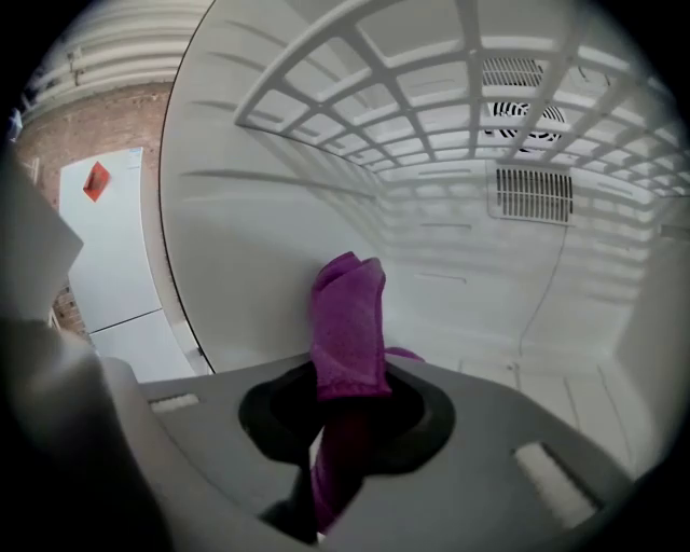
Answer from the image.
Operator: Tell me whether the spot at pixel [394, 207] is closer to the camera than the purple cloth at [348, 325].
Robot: Nope
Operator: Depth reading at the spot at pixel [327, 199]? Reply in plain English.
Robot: The distance between the lens and the spot at pixel [327, 199] is 12.7 centimeters.
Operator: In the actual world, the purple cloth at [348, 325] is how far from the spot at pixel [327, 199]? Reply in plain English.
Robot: The actual distance between the purple cloth at [348, 325] and the spot at pixel [327, 199] is close to 10.0 centimeters.
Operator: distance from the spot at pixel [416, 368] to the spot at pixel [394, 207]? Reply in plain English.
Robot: From the spot at pixel [416, 368] to the spot at pixel [394, 207] it is 18.1 centimeters.
